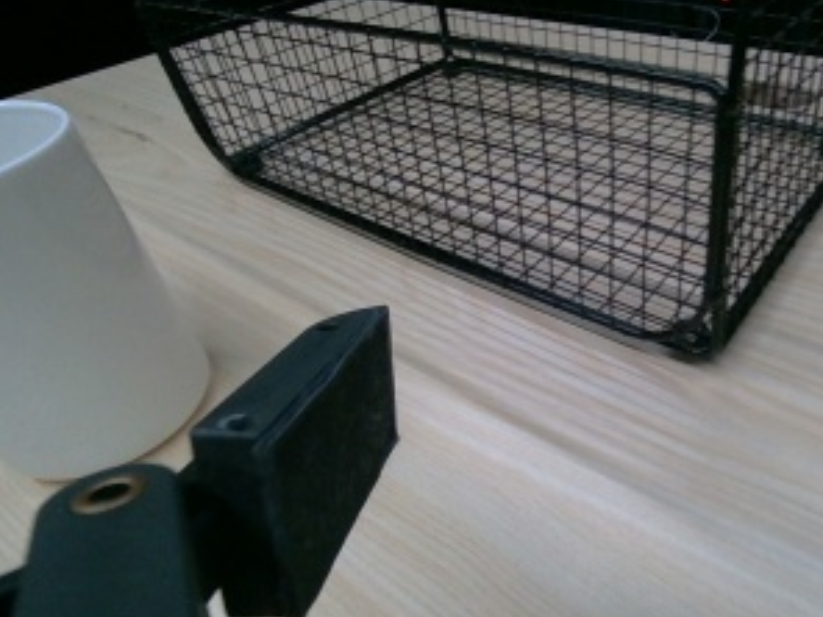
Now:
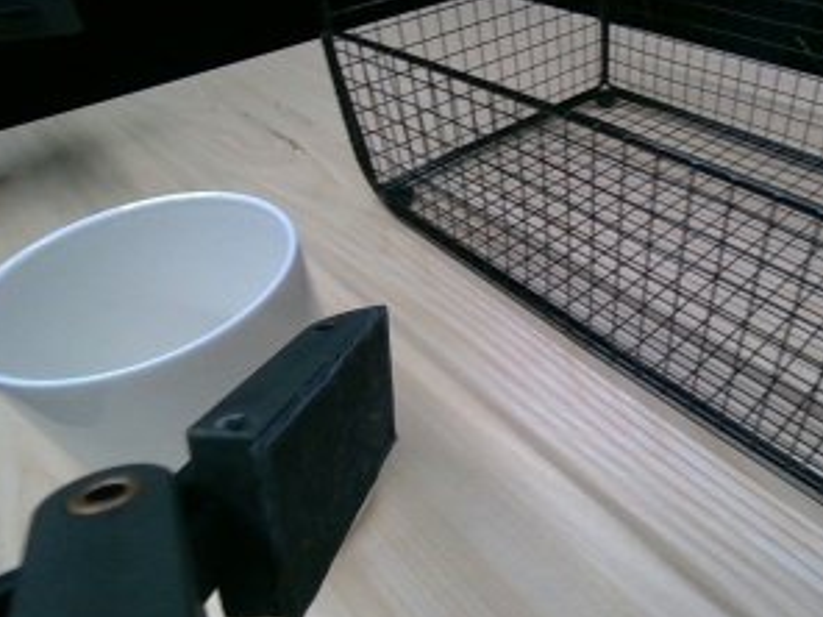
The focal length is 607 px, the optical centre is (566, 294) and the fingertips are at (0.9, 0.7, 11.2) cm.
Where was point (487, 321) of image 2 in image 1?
[328, 251]
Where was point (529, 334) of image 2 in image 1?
[366, 256]
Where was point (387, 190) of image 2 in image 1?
[235, 160]
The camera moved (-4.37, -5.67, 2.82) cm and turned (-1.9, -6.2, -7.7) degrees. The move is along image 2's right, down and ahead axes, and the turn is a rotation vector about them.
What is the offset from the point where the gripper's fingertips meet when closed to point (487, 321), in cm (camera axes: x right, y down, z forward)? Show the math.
Same point in image 1: (328, 251)
Lens distortion: small
Without the rotation = (328, 251) rotated by (1.9, 6.2, 7.7) degrees = (409, 206)
Shift in y = 206 - 321 = -115 px
Pixels from centre = 206 - 294 = -88 px
Depth = (focal length * move down - pixels from centre * move ahead) / shift = (607 * (-5.67) - (-88) * 2.82) / (-115) = (-3441.69 - (-248.16)) / (-115) = -3193.53 / (-115) = 27.8 cm
Right of the camera = (x - centre x) * depth / focal length = (487 - 566) * 27.8 / 607 = -3.6 cm
Down from the camera = (y - centre y) * depth / focal length = (321 - 294) * 27.8 / 607 = 1.2 cm
Offset = (right, down, depth) - fingertips = (-3.6, 1.2, 27.8) - (0.9, 0.7, 11.2) = (-4.5, 0.5, 16.6) cm
If I closed now, would that point be between the fingertips? no
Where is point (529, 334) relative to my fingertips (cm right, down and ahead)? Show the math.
Same point in image 1: (366, 256)
Lens distortion: small
Without the rotation = (366, 256) rotated by (1.9, 6.2, 7.7) degrees = (444, 216)
Shift in y = 216 - 334 = -118 px
Pixels from centre = 216 - 294 = -78 px
Depth = (focal length * move down - pixels from centre * move ahead) / shift = (607 * (-5.67) - (-78) * 2.82) / (-118) = (-3441.69 - (-219.96)) / (-118) = -3221.73 / (-118) = 27.3 cm
Right of the camera = (x - centre x) * depth / focal length = (529 - 566) * 27.3 / 607 = -1.7 cm
Down from the camera = (y - centre y) * depth / focal length = (334 - 294) * 27.3 / 607 = 1.8 cm
Offset = (right, down, depth) - fingertips = (-1.7, 1.8, 27.3) - (0.9, 0.7, 11.2) = (-2.6, 1.1, 16.1) cm
If I closed now, would that point be between the fingertips? no
